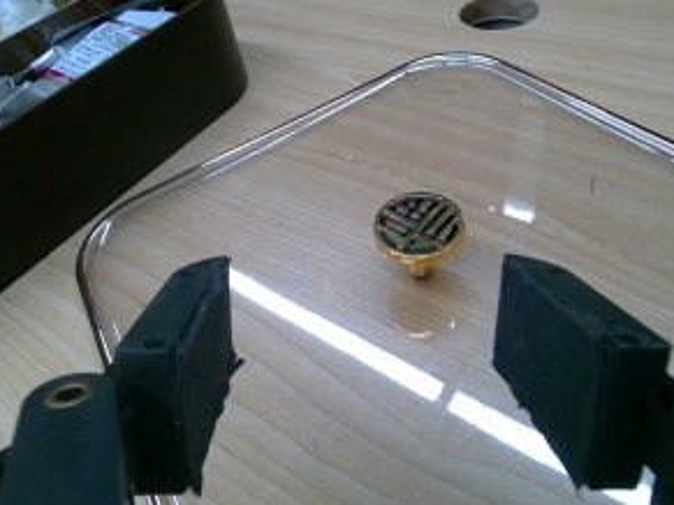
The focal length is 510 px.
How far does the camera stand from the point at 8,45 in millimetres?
306

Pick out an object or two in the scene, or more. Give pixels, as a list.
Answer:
- glass lid (573, 160)

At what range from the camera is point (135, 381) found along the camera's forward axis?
0.067m

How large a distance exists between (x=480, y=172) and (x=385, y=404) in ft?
0.400

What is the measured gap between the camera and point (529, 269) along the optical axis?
9.3 cm

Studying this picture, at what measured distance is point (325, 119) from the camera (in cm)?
28.5

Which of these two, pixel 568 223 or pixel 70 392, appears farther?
pixel 568 223

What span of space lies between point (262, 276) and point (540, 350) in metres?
0.147

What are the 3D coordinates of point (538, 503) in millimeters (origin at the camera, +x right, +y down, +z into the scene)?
(58, 72, 146)

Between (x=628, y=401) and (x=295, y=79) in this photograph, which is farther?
(x=295, y=79)

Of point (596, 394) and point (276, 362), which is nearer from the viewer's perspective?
point (596, 394)

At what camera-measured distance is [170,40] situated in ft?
0.844

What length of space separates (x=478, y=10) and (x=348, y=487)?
320 millimetres

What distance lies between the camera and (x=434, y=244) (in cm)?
17.6

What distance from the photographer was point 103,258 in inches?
9.41

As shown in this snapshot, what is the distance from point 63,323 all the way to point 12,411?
0.133 ft

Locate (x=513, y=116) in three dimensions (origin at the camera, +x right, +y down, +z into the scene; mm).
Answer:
(90, -70, 261)

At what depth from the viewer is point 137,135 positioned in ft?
0.859
